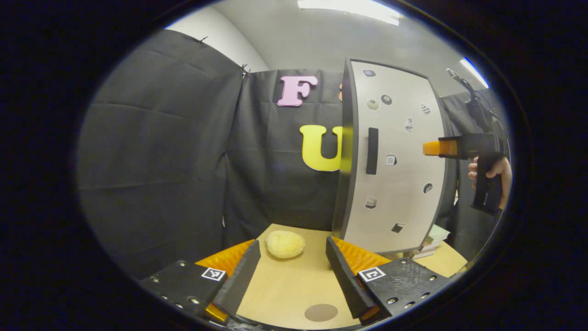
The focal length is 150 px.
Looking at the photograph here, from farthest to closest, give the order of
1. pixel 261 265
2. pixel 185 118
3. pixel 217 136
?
pixel 217 136, pixel 185 118, pixel 261 265

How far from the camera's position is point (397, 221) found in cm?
37.5

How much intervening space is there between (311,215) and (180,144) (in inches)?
36.75

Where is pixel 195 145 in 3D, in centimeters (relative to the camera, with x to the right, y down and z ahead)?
(-58.4, -15.6, 72.2)

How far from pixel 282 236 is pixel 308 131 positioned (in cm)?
71.8

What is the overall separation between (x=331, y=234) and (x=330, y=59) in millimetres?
2910

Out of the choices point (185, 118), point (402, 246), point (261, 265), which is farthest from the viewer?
point (185, 118)

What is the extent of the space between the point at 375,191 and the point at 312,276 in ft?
1.55

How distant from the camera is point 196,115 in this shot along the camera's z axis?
2.281ft

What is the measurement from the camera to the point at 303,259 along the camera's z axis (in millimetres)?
581

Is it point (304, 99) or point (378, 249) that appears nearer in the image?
point (378, 249)

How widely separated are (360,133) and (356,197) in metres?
0.22

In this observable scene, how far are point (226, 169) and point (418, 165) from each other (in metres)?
1.07

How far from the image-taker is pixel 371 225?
0.40 m

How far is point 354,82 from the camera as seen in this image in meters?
0.40

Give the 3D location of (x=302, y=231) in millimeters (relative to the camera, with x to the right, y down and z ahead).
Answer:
(60, 470, 881)

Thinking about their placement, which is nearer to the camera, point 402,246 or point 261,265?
point 402,246

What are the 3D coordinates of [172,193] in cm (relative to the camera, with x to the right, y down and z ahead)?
(-65.6, 15.7, 58.3)

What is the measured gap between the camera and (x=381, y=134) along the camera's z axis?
377 mm

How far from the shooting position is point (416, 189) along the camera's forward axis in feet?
1.16

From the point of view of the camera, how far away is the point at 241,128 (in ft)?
3.19

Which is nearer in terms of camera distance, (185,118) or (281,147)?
(185,118)

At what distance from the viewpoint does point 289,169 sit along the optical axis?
0.92m
